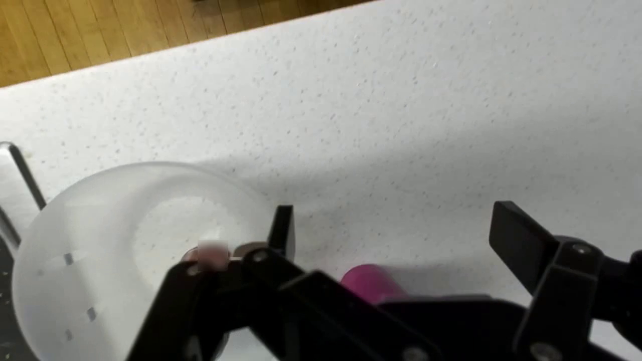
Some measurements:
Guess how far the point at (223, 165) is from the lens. ~341 mm.
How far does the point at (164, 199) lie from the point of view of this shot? ~339 mm.
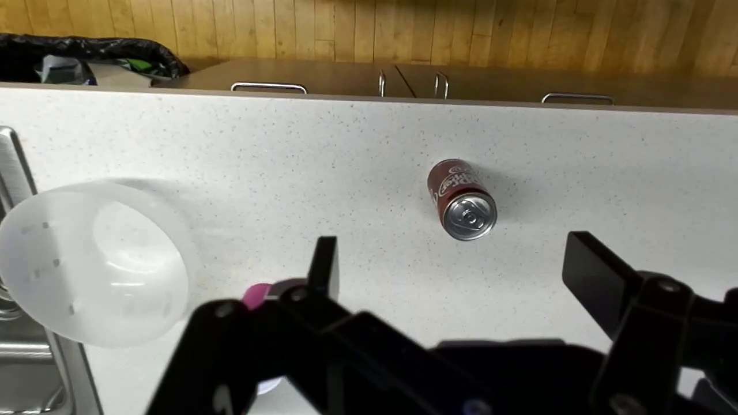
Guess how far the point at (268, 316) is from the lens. ~114 mm.
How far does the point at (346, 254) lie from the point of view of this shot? ~545 mm.
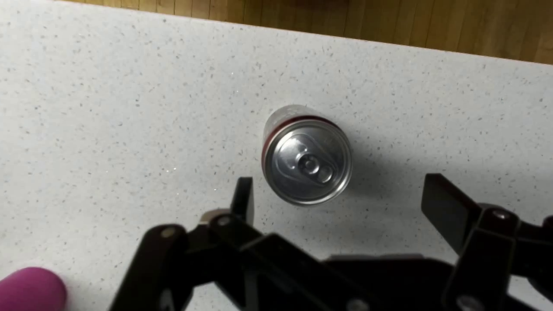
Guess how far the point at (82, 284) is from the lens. ~307 mm.
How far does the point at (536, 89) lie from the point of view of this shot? ~290 mm.
